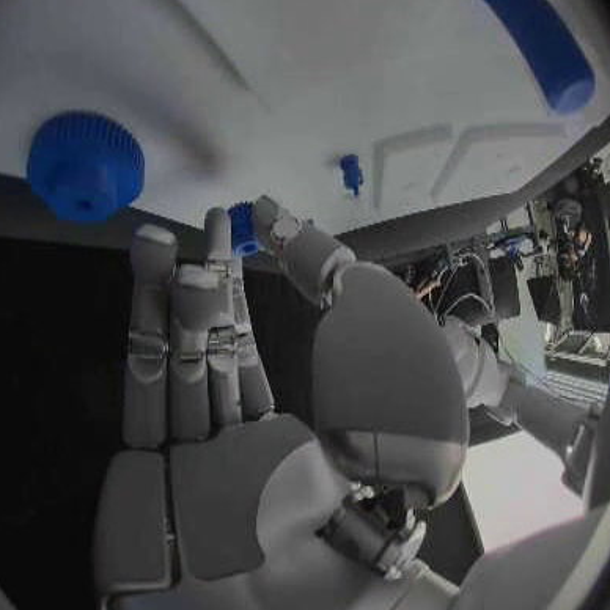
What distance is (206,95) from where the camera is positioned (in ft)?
0.201

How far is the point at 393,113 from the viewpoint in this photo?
3.57 inches

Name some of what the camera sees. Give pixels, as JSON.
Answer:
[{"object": "blue gear", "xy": [87, 165]}]

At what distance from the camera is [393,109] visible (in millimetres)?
88

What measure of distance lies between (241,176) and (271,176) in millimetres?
21

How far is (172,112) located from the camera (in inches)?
2.42

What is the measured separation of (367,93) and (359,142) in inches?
1.40

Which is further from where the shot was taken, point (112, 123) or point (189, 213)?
point (189, 213)

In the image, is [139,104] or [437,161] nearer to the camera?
[139,104]

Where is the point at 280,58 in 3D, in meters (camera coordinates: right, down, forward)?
(-0.006, -0.070, 0.055)

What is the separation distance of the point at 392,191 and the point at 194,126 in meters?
0.164

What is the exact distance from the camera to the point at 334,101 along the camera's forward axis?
80mm

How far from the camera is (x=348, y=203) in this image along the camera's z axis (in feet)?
0.656

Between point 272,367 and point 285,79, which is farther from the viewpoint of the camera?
point 272,367

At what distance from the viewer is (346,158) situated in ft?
0.410

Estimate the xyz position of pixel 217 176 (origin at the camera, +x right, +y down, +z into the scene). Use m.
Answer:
(-0.053, -0.065, 0.115)

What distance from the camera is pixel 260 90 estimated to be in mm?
67

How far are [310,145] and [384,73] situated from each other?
0.053m
